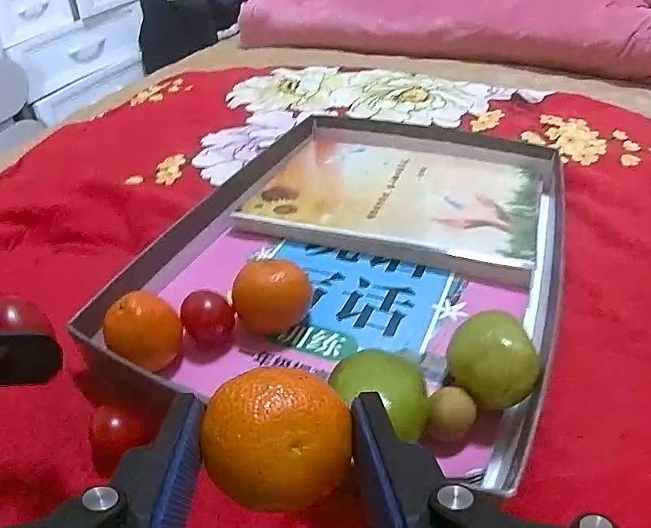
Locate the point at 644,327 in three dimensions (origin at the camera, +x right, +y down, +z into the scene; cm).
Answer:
(17.9, 3.3, 22.5)

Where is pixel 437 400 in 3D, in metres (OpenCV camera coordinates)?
(0.046, 0.055, 0.187)

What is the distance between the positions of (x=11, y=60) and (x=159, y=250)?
1205 mm

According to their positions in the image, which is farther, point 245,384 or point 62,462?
point 62,462

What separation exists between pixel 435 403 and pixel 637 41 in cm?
67.2

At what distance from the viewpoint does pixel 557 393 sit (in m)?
0.203

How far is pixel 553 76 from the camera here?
0.603 m

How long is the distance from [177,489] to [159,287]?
8.67 inches

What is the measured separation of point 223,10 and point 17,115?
1.002 meters

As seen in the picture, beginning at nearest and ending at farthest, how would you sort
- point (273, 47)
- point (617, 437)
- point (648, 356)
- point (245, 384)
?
1. point (245, 384)
2. point (617, 437)
3. point (648, 356)
4. point (273, 47)

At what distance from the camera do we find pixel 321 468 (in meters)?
0.103

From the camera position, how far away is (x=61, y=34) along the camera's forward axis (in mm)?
1208

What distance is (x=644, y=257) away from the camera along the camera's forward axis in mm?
266

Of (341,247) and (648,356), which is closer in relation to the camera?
(648,356)

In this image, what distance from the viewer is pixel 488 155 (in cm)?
37.6

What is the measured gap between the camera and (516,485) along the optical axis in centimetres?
14.1

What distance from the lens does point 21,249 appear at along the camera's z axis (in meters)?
0.361

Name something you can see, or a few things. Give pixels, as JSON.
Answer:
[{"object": "shallow grey cardboard tray", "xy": [517, 438]}]
